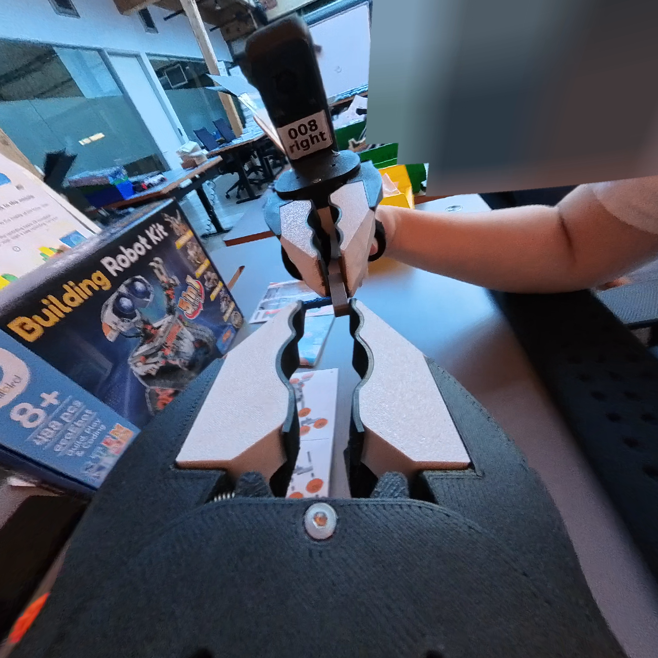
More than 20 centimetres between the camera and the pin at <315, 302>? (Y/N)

N

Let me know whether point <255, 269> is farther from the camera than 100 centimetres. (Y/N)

N

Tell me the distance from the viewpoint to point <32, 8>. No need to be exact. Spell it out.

three hundred fifty-four centimetres

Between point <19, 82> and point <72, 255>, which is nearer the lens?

point <72, 255>

